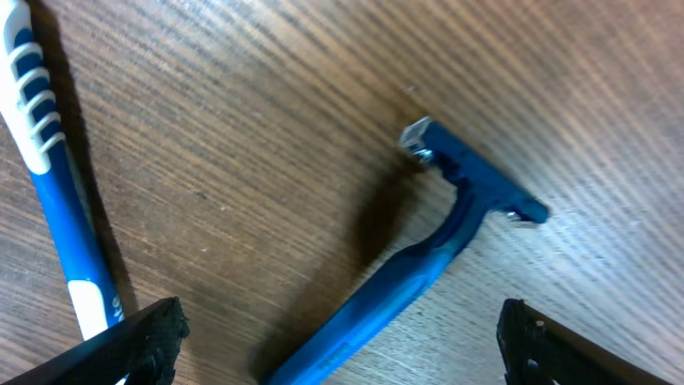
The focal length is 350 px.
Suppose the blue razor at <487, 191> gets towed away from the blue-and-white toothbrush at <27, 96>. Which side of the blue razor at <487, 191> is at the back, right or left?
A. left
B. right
A
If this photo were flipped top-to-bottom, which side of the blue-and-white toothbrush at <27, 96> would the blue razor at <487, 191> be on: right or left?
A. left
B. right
B
